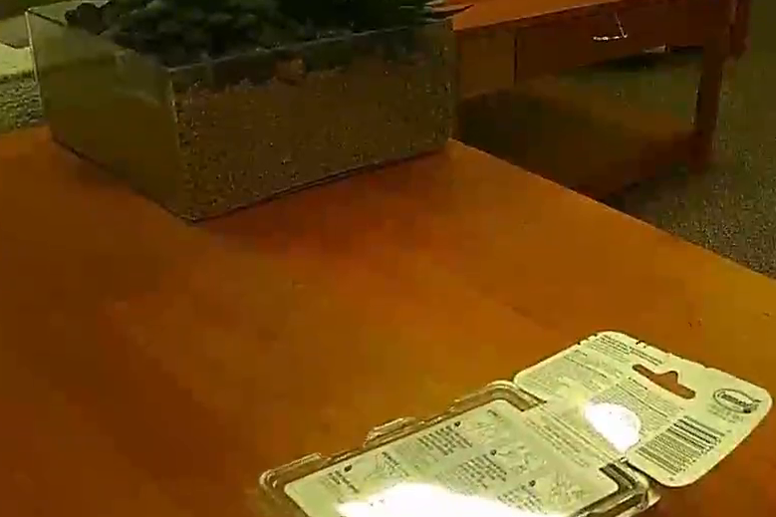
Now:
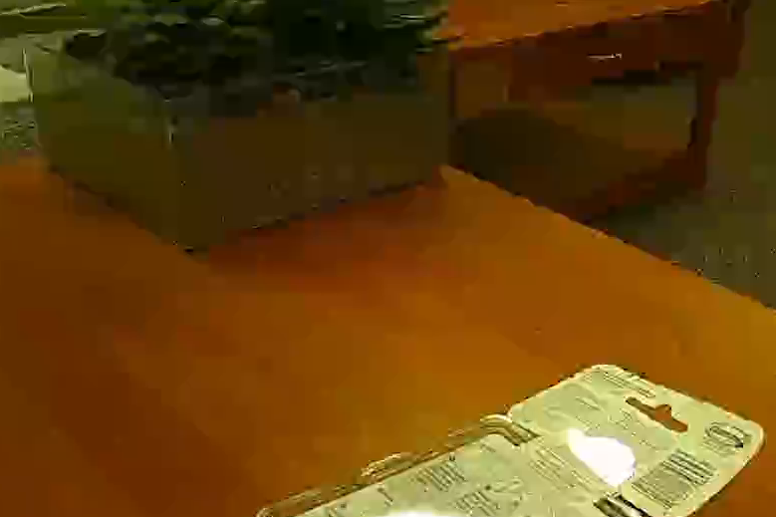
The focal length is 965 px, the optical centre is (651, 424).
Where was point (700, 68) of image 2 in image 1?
[705, 50]
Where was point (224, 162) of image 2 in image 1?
[228, 132]
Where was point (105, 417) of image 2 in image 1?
[108, 384]
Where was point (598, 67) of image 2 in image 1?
[603, 48]
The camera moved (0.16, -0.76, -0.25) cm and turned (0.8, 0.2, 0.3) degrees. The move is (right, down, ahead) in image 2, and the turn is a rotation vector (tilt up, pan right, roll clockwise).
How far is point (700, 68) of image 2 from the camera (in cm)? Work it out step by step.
Same point in image 1: (705, 50)
Lens distortion: small
Without the rotation = (705, 50) rotated by (-0.8, -0.2, -0.3) degrees = (699, 65)
Shift in y = 65 - 68 = -3 px, too small to triangulate
Depth by eye ≈ 221.6 cm
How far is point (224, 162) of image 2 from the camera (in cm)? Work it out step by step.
Same point in image 1: (228, 132)
Lens distortion: too large to triangulate
Depth by eye ≈ 52.9 cm
